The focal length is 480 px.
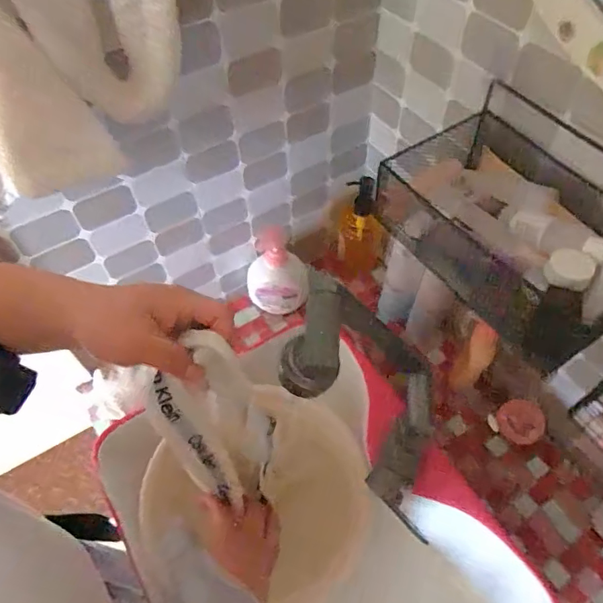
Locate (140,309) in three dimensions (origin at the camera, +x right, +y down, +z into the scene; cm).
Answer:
(-11.7, 0.6, 35.1)

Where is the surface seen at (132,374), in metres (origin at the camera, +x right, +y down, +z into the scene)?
(-0.257, 0.111, 0.734)

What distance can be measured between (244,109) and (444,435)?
0.566 metres

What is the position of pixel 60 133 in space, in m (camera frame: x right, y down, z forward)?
(-0.215, -0.149, 0.430)

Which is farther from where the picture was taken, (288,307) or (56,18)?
(288,307)

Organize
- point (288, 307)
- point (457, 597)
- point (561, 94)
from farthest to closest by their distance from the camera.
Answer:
1. point (288, 307)
2. point (457, 597)
3. point (561, 94)

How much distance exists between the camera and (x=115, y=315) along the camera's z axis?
35.3 cm

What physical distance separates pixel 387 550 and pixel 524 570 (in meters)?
0.145

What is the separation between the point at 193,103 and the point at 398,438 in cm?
44.5

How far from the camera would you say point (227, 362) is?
1.165 feet

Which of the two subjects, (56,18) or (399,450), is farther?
(399,450)

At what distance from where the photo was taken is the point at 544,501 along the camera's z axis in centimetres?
67.9

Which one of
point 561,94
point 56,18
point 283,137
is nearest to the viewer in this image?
point 56,18

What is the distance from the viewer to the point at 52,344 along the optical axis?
360 millimetres

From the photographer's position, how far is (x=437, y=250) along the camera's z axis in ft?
1.710

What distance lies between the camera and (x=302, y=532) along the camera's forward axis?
0.590 m

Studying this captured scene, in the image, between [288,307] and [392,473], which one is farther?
[288,307]

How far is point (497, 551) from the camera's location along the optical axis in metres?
0.525

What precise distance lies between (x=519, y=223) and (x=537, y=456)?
14.63 inches

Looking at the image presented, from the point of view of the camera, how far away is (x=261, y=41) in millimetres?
558

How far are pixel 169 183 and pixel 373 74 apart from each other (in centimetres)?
32.4

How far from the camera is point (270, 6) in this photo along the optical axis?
0.535 m

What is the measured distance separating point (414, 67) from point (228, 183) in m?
0.288
